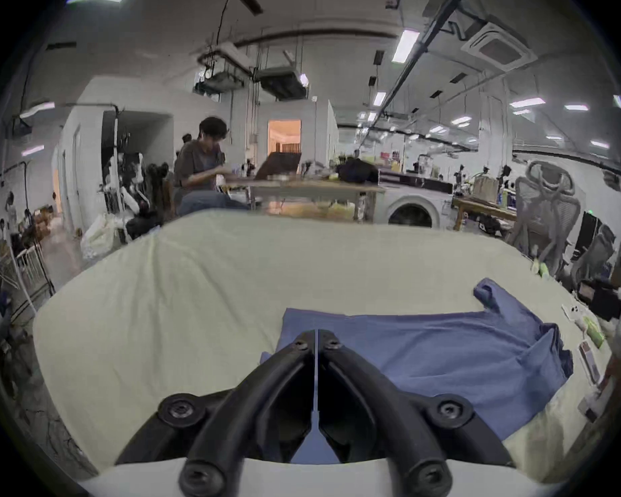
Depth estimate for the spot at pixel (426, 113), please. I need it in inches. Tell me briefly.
From the viewpoint of this photo, the spot at pixel (426, 113) is 217.2 in away.
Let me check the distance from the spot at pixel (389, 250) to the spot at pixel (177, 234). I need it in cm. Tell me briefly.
Between the spot at pixel (389, 250) and the spot at pixel (177, 234), the distance is 81.2 cm.
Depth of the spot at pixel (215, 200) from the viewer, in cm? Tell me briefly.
In camera coordinates, the spot at pixel (215, 200) has a depth of 113.0 cm.
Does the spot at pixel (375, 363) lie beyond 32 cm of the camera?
no
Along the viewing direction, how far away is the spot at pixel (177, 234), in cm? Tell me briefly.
The spot at pixel (177, 234) has a depth from the camera of 65.2 cm.
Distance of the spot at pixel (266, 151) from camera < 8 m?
yes
